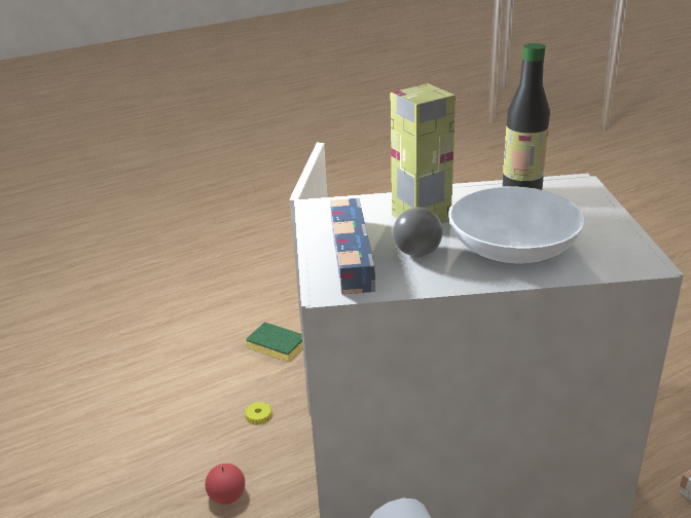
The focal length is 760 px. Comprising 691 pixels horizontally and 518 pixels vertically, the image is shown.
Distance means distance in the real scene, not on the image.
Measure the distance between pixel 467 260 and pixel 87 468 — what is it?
79.2cm

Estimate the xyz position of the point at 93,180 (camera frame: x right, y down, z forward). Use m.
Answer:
(-0.807, -0.252, 2.407)

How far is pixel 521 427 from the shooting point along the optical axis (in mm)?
1069

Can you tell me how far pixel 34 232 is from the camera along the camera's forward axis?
6.944 ft

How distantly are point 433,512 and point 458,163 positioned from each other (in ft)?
4.718

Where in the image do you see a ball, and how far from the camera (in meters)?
(417,231), 0.985 meters

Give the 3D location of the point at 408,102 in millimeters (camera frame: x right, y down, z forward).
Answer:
(83, -207, 1003)

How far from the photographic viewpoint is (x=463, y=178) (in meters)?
2.299

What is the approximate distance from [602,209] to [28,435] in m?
1.097

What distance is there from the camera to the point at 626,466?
112.8 cm

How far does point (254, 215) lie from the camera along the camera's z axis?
215.0cm

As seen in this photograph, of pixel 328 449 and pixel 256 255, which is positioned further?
pixel 256 255

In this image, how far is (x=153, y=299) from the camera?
1797mm

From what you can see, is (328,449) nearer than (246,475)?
Yes

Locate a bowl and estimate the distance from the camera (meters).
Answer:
(515, 223), 1.081 meters

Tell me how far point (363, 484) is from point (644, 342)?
17.23 inches

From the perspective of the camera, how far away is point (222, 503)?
4.049ft

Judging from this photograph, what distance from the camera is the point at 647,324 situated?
994 mm

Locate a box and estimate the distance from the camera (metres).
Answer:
(422, 149), 1.026 metres
